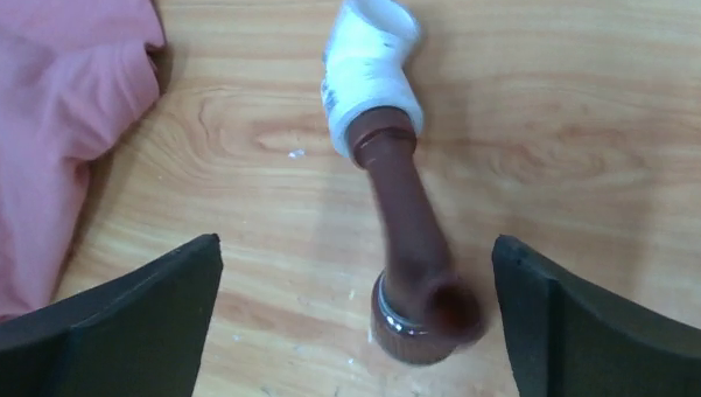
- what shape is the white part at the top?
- It's a short, bent tube with an open round end.
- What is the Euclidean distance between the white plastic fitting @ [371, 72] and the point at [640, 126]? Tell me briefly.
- As the crow flies, the white plastic fitting @ [371, 72] to the point at [640, 126] is 10.6 centimetres.
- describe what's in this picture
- A dark reddish-brown tap-like object with a white fitting on one end is on a light wood-grain surface between two dark gripper fingers, with pink fabric at the left.
